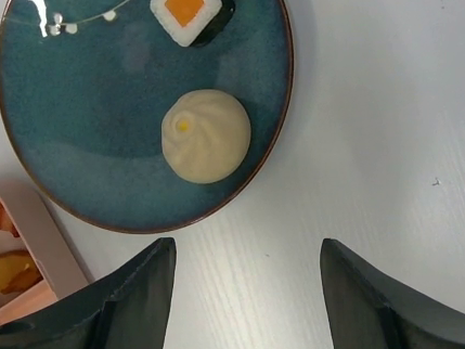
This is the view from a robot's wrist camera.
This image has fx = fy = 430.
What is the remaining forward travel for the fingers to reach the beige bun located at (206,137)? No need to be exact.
10 cm
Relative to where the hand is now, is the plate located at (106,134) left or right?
Left
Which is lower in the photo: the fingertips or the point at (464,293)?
The point at (464,293)
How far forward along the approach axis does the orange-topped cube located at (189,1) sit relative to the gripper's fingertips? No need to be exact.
17 cm
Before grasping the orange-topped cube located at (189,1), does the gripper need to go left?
Yep
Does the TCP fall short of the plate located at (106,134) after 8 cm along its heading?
Yep
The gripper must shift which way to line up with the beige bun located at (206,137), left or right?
Left
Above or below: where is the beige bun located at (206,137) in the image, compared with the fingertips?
Above
